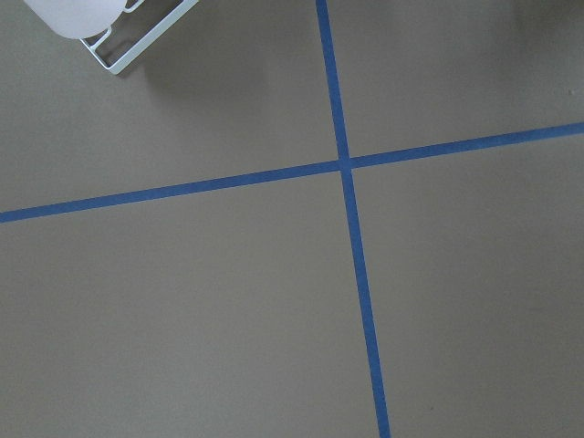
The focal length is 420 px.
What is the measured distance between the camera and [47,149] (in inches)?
16.16

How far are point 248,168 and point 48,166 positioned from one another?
0.196 m

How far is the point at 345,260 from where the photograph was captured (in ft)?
1.271

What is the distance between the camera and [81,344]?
0.406 metres

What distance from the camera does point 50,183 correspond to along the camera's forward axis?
410 mm

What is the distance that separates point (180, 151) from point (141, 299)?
0.477ft

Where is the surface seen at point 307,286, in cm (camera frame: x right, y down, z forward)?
(1.3, 6.0, 39.0)

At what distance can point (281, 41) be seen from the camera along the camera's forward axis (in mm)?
394

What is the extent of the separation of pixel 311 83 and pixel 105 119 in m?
0.200

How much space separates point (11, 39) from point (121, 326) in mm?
301

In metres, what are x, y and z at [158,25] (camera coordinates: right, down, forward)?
(-0.125, -0.183, 0.394)

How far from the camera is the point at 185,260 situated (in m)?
0.399

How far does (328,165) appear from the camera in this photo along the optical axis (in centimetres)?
39.0

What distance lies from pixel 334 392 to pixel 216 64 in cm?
32.3

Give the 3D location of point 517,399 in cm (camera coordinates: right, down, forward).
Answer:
(20.0, 15.8, 37.5)

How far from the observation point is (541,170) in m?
0.375

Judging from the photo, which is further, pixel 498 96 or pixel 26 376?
pixel 26 376

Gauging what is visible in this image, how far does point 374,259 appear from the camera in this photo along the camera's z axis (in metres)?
0.386

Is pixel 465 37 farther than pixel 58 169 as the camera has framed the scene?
No

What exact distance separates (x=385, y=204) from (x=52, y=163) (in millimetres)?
320
